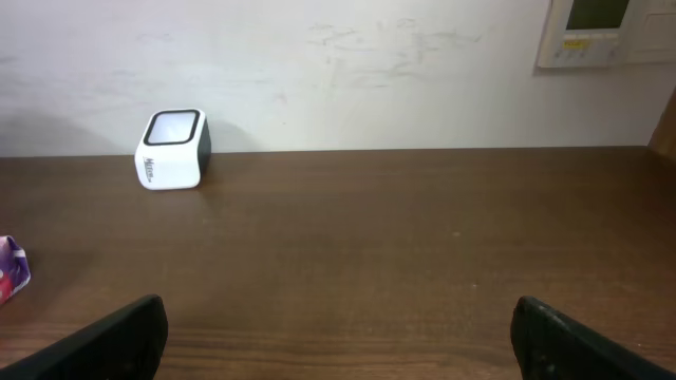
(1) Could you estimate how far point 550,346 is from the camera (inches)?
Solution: ~3.0 in
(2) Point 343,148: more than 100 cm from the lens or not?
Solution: no
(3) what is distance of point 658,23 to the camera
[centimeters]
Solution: ~51.0 cm
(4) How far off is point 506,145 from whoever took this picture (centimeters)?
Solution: ~62.1 cm
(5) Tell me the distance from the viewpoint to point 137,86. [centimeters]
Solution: ~57.8 cm
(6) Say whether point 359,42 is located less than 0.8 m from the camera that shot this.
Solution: yes
